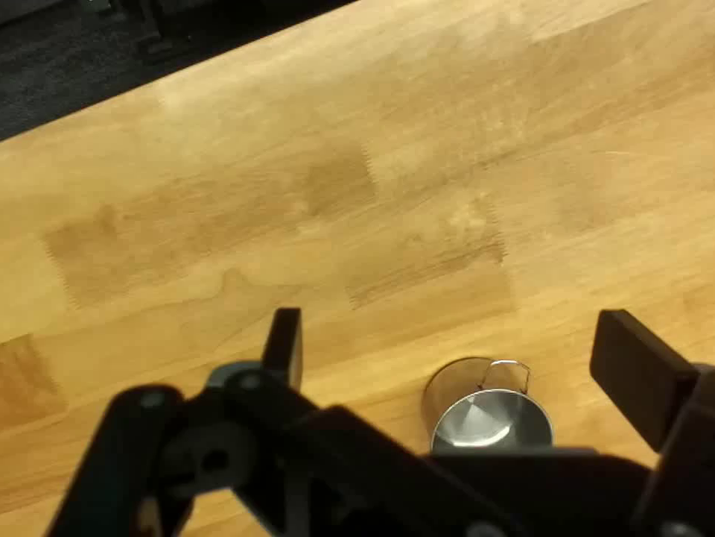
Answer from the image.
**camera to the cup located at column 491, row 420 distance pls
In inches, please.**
19.0

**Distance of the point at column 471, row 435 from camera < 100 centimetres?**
Yes.

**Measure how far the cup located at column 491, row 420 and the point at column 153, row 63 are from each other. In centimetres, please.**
104.9

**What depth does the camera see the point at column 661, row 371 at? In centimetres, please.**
12.8

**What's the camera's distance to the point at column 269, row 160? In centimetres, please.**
42.3

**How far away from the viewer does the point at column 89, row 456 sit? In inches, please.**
3.6

